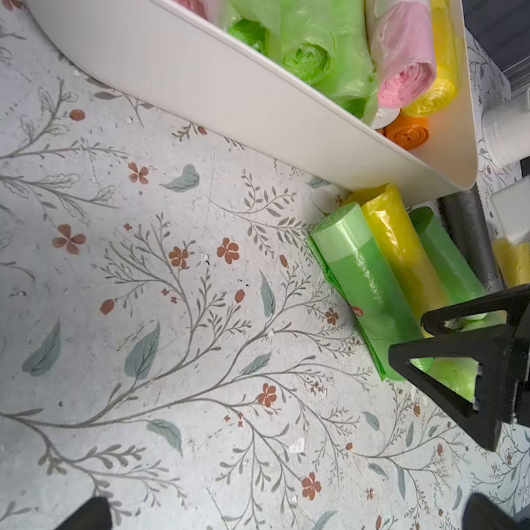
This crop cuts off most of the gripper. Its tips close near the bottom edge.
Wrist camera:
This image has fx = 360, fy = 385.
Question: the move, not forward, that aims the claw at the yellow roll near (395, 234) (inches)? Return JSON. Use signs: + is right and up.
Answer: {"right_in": 3.6, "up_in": 0.4}

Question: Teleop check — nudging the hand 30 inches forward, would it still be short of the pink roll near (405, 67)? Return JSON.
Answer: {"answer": false}

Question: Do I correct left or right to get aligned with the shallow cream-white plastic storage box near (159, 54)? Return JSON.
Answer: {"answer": "left"}

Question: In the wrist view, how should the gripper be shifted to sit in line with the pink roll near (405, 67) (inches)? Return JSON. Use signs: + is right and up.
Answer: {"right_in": 3.9, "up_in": 4.9}

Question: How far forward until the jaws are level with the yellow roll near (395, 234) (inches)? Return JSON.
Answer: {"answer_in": 8.7}

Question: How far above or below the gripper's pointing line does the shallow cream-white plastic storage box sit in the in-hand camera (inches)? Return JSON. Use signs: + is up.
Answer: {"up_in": 4.5}

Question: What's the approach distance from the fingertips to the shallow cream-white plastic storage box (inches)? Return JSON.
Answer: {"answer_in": 5.6}

